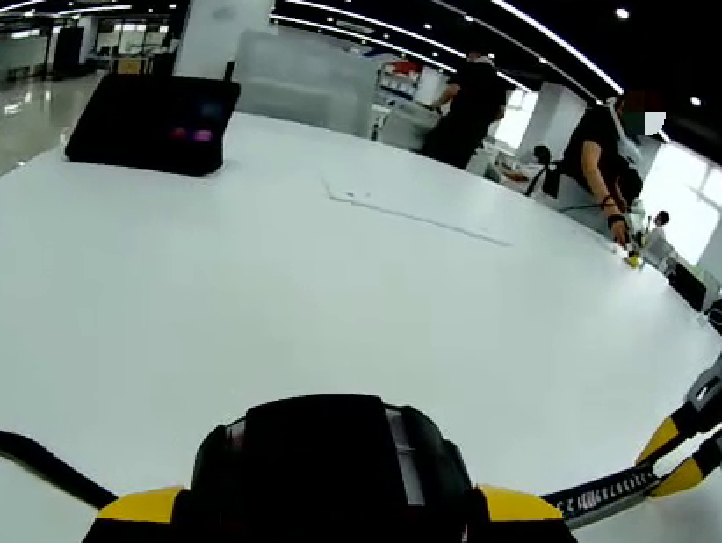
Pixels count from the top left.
The range from the camera to the tape measure at <325, 489> is 7.0 cm.
Looking through the camera, the blade at <606, 492> is about 17.5 cm away.
The flat black board at <158, 120> is at a depth of 41.9 cm.
